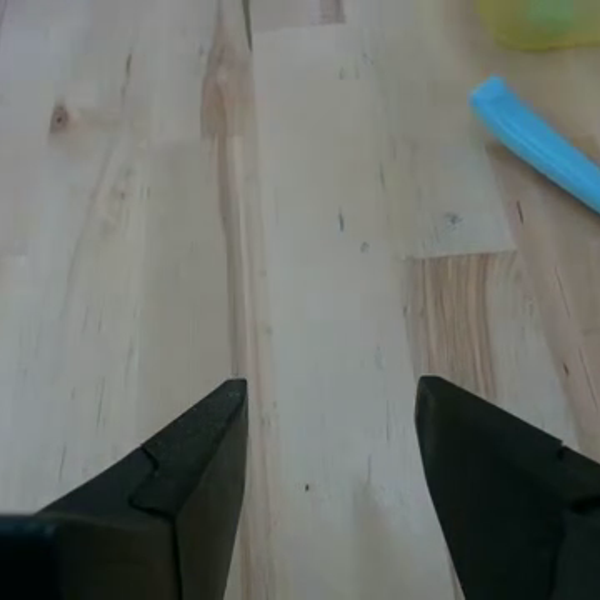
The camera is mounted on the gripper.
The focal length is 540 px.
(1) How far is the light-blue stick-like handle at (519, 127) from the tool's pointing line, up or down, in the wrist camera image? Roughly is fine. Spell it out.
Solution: Five centimetres up.
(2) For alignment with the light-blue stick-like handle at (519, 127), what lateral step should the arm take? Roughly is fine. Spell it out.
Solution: Seven centimetres right.
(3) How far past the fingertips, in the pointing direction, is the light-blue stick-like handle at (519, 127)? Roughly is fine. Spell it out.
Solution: Eleven centimetres.
